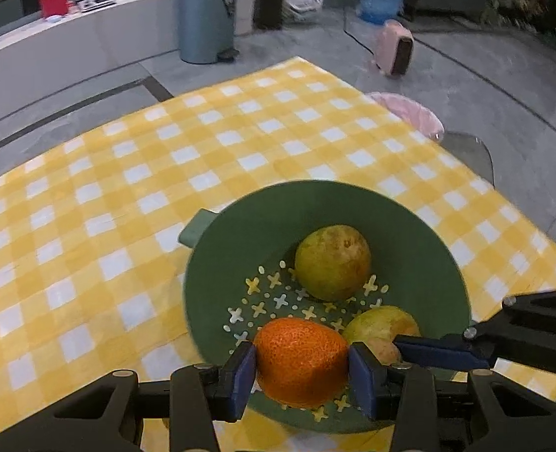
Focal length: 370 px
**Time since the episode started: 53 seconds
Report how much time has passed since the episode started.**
53 seconds

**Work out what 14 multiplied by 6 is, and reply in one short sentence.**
14 multiplied by 6 is 84.

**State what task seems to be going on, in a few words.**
Picking or placing fruit

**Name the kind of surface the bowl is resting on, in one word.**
Tablecloth

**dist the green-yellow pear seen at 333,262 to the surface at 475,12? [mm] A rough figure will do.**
About 3538mm

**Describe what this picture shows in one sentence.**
A black gripper is at an orange fruit in a green bowl that also holds yellowish-green fruits, on a yellow and white checkered cloth.

